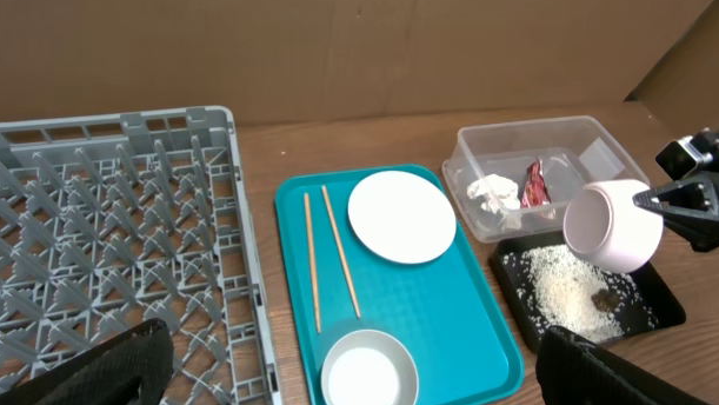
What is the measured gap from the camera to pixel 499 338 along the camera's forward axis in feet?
1.858

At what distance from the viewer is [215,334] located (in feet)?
1.546

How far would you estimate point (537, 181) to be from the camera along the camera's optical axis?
72.6cm

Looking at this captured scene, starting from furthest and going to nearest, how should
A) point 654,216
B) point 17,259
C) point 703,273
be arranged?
point 703,273 → point 17,259 → point 654,216

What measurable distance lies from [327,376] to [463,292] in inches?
9.84

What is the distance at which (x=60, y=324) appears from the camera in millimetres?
463

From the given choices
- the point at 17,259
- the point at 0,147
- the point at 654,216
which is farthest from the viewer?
the point at 0,147

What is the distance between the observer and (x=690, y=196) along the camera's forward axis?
42.5cm

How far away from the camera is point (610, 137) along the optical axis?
2.390 ft

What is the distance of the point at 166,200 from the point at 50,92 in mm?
250

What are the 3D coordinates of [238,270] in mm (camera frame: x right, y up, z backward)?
(-179, -100, -561)

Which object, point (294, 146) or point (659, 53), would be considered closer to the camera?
point (294, 146)

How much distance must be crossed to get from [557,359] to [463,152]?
594mm

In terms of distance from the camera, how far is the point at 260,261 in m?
0.584

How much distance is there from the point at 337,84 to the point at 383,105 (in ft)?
0.394

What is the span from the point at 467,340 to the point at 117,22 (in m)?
0.680

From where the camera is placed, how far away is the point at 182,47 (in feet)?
1.933

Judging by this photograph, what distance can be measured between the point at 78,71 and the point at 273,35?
0.303 meters

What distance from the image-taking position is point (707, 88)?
33.85 inches

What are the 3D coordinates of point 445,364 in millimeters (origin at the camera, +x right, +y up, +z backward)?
(120, -227, -534)

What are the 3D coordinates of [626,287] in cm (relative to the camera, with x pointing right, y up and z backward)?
(46.0, -14.7, -65.6)

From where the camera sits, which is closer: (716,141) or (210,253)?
(716,141)
